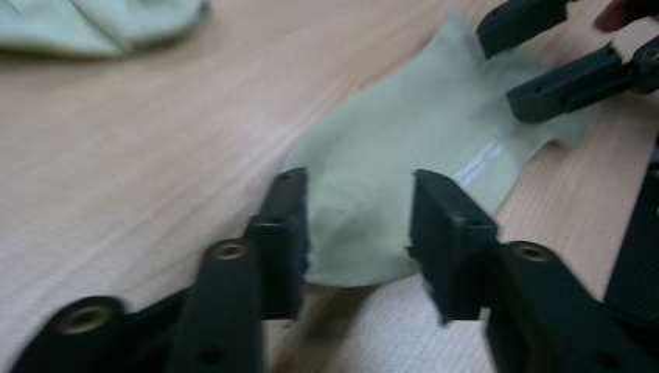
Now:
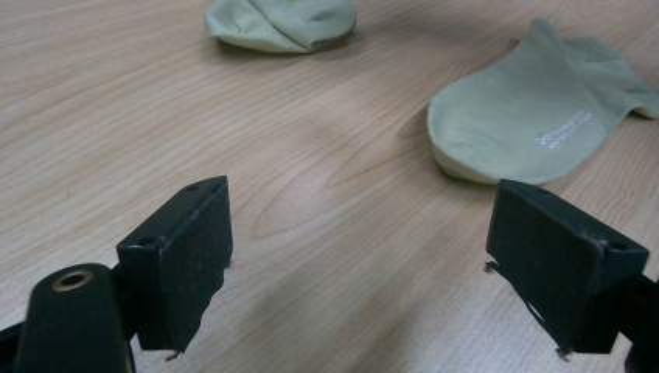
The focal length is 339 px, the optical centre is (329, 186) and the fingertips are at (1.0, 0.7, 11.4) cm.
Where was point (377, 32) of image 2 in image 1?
[244, 18]
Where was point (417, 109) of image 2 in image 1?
[282, 143]
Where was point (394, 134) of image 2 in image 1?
[239, 189]
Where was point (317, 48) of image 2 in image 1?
[140, 49]
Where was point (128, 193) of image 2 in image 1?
out of view
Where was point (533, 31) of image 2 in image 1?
[446, 27]
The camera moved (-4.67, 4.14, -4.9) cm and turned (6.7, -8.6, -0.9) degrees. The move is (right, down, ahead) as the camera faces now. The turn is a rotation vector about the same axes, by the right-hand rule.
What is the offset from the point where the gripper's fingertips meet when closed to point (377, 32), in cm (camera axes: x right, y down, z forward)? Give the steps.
Match in image 1: (244, 18)
Lens distortion: small
With the camera's turn undone = (244, 18) rotated by (-6.7, 8.6, 0.9) degrees = (301, 67)
Parallax in x = 301 - 377 = -76 px
Pixels from centre = 301 - 329 = -28 px
Depth = (focal length * move right - pixels from centre * move ahead) / parallax = (339 * (-4.67) - (-28) * (-4.9)) / (-76) = (-1583.13 - 137.2) / (-76) = -1720.33 / (-76) = 22.6 cm
Right of the camera = (x - centre x) * depth / focal length = (377 - 329) * 22.6 / 339 = 3.2 cm
Down from the camera = (y - centre y) * depth / focal length = (32 - 186) * 22.6 / 339 = -10.3 cm
From the fingertips = (right, down, depth) - fingertips = (3.2, -10.3, 22.6) - (1.0, 0.7, 11.4) = (2.2, -11.0, 11.2) cm
Is that point where the fingertips would close? no
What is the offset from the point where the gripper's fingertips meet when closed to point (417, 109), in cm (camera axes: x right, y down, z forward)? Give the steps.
Match in image 1: (282, 143)
Lens distortion: small
With the camera's turn undone = (282, 143) rotated by (-6.7, 8.6, 0.9) degrees = (334, 183)
Parallax in x = 334 - 417 = -83 px
Pixels from centre = 334 - 329 = 5 px
Depth = (focal length * move right - pixels from centre * move ahead) / parallax = (339 * (-4.67) - 5 * (-4.9)) / (-83) = (-1583.13 - (-24.5)) / (-83) = -1558.63 / (-83) = 18.8 cm
Right of the camera = (x - centre x) * depth / focal length = (417 - 329) * 18.8 / 339 = 4.9 cm
Down from the camera = (y - centre y) * depth / focal length = (109 - 186) * 18.8 / 339 = -4.3 cm
From the fingertips = (right, down, depth) - fingertips = (4.9, -4.3, 18.8) - (1.0, 0.7, 11.4) = (3.9, -5.0, 7.4) cm
Is that point where the fingertips would close? no
